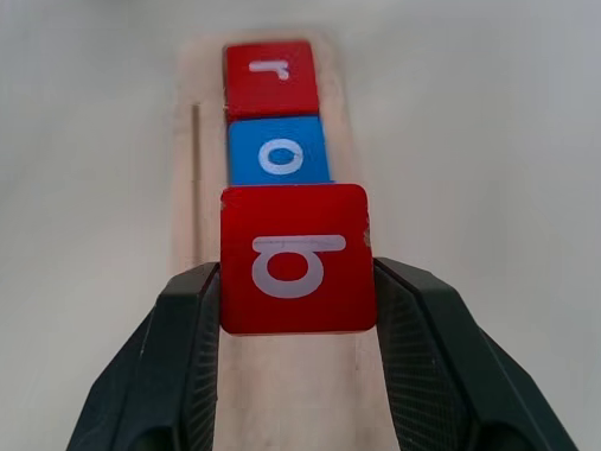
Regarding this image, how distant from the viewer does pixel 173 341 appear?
0.221ft

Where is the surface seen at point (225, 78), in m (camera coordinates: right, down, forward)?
(-0.028, -0.055, 0.174)

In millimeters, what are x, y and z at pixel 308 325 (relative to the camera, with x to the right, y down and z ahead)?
(2, 20, 94)

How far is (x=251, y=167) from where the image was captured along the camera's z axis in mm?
155

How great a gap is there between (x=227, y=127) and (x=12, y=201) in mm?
82

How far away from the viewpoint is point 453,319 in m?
0.072

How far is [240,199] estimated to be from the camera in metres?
0.104

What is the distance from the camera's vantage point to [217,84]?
181mm

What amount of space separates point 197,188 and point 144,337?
10.0cm

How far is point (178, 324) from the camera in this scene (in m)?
0.070

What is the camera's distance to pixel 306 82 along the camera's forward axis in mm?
170

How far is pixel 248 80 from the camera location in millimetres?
171

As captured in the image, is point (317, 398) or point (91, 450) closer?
point (91, 450)

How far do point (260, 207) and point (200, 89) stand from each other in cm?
9.7

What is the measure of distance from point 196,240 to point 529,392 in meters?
0.113

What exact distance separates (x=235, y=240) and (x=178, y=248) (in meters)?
0.059

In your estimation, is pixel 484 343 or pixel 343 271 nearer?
pixel 484 343

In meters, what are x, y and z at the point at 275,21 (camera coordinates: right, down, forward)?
(-0.011, -0.087, 0.201)

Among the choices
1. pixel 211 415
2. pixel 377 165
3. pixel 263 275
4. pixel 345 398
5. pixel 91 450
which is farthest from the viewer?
pixel 377 165

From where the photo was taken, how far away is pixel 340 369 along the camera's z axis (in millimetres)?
132

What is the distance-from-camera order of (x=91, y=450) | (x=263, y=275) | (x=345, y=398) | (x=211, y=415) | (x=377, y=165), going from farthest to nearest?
(x=377, y=165) > (x=345, y=398) > (x=263, y=275) > (x=211, y=415) > (x=91, y=450)

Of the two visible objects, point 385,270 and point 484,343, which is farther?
point 385,270
